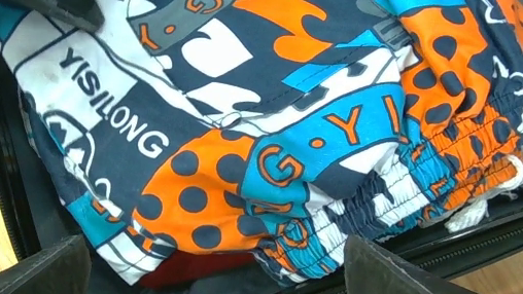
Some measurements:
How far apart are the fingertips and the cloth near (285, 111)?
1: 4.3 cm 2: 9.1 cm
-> 2: 9.1 cm
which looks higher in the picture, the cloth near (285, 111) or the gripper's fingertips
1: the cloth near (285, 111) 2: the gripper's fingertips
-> 1: the cloth near (285, 111)
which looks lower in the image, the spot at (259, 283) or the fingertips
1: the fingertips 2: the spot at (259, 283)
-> 2: the spot at (259, 283)
